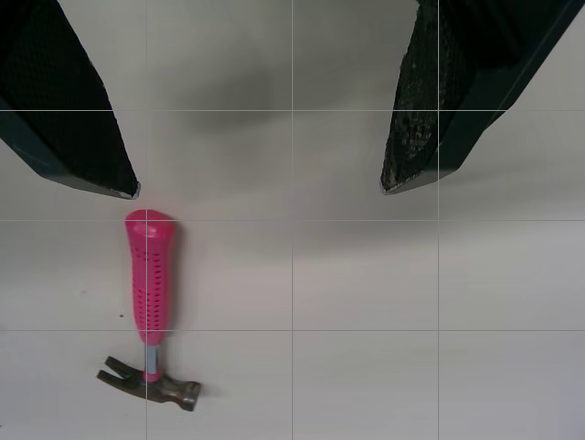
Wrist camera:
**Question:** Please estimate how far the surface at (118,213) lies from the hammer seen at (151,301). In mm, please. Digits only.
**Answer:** 47

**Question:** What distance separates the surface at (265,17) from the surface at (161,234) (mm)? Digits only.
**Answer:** 99

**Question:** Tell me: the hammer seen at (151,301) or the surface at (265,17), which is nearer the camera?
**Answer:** surface at (265,17)

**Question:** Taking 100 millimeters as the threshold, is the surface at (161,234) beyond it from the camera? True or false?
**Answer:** True

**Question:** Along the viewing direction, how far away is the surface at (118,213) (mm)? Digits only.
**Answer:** 171

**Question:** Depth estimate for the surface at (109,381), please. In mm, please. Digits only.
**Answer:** 227

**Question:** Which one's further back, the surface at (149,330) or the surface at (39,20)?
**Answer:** surface at (149,330)

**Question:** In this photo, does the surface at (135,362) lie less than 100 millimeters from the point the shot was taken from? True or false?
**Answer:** False

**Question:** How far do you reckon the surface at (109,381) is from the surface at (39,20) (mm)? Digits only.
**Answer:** 227

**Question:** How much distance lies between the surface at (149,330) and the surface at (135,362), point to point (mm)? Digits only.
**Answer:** 62

